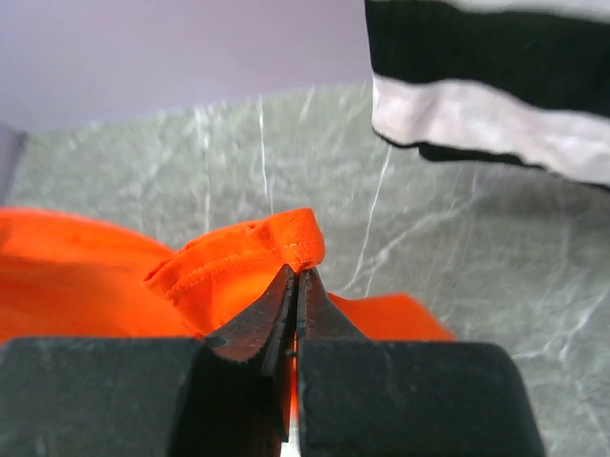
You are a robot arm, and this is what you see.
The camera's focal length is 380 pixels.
distance the stitched hem at (258, 255) to the spot at pixel (495, 115) (m)	0.21
the spot at pixel (329, 52) to the spot at pixel (93, 148) dist (m)	0.48
excess range of the spot at pixel (411, 271) relative to the stitched hem at (258, 255) (m)	0.29
more distant: the spot at pixel (495, 115) or the spot at pixel (209, 17)	spot at pixel (209, 17)
distance from camera to the spot at pixel (93, 148) (m)	0.70
nearer item, the spot at pixel (486, 78) vs the spot at pixel (329, 52)	spot at pixel (486, 78)
d(the spot at pixel (581, 211), the spot at pixel (486, 78)) (m)	0.27
estimated depth of the spot at pixel (581, 211) (m)	0.42
